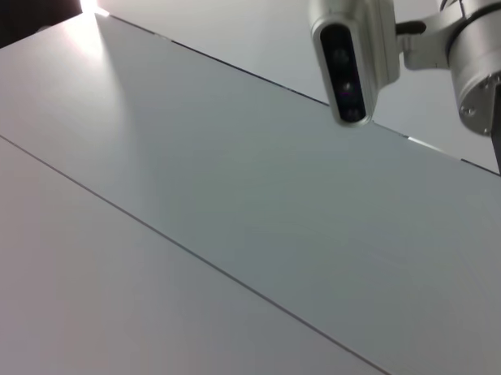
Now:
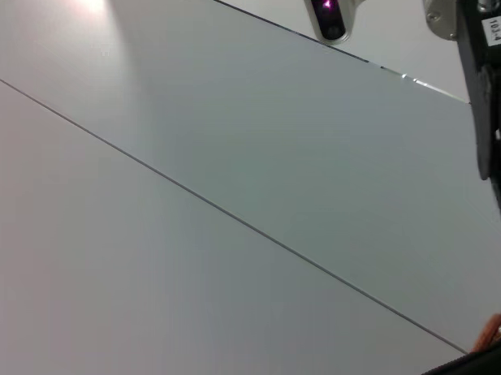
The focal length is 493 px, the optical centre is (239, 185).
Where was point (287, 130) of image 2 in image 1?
[285, 187]
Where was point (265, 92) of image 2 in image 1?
[263, 149]
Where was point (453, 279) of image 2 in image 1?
[457, 347]
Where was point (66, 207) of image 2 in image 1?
[57, 266]
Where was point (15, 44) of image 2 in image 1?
[13, 97]
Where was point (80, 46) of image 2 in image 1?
[79, 101]
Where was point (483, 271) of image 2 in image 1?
[488, 339]
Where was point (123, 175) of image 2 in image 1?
[116, 232]
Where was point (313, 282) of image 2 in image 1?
[312, 350]
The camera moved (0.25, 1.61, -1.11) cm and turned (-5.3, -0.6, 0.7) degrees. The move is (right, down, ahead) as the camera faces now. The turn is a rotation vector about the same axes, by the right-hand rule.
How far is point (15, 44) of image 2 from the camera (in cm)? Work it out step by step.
Match in image 1: (13, 97)
Lens distortion: small
With the camera's turn undone = (13, 97) rotated by (5.3, 0.6, -0.7) degrees = (13, 52)
Parallax in y = 52 - 44 = 8 px, too small to triangulate
Depth by eye ≈ 82.4 cm
